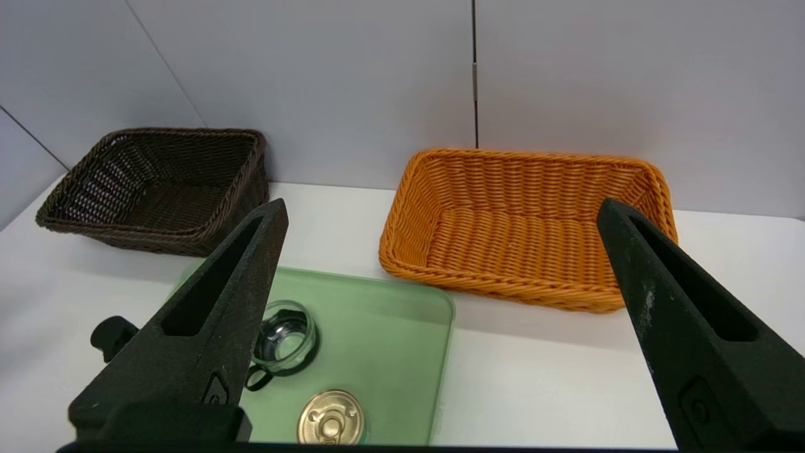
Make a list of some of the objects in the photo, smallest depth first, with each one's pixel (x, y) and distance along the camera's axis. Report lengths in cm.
black plastic part: [722, 379]; 6.7 cm
black plastic part: [197, 348]; 6.9 cm
black plastic part: [111, 335]; 36.3 cm
gold tin can: [332, 416]; 38.9 cm
green cutting board: [385, 343]; 46.6 cm
glass cup: [287, 341]; 48.3 cm
orange wicker basket: [521, 227]; 53.7 cm
dark brown wicker basket: [176, 191]; 68.6 cm

